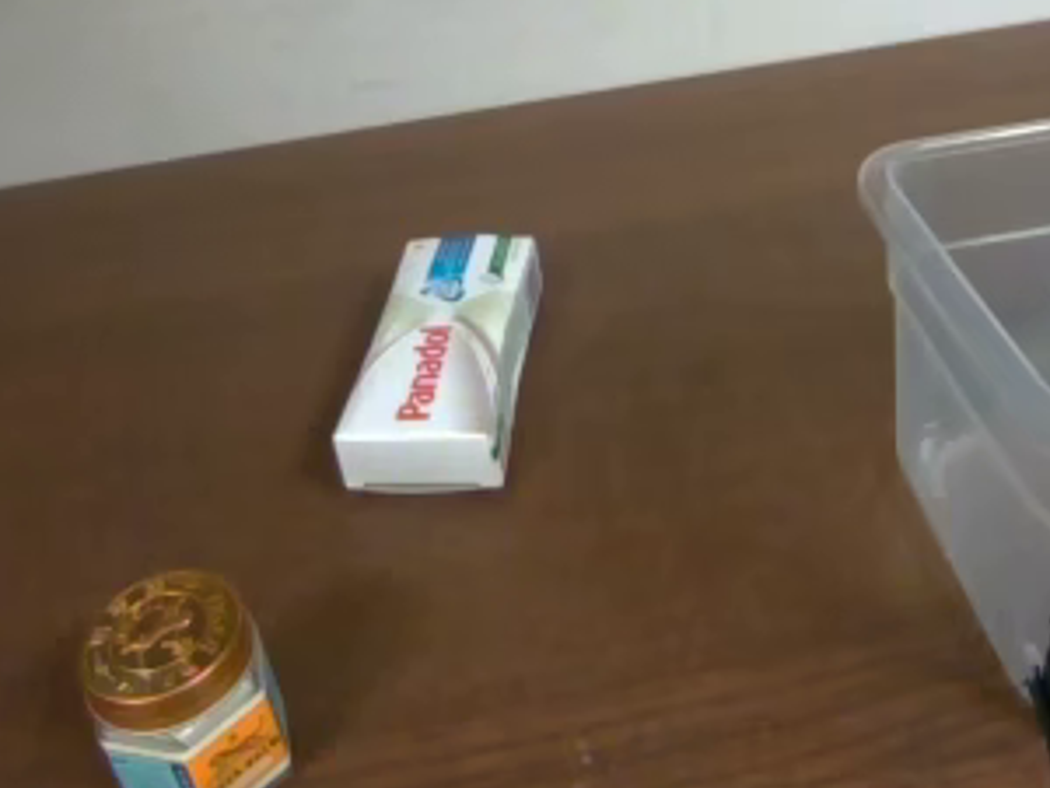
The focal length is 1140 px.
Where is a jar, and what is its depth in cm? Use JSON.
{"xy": [180, 688], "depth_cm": 24.8}
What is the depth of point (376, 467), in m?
0.359
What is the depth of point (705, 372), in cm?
39.9
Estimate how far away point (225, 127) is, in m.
0.618
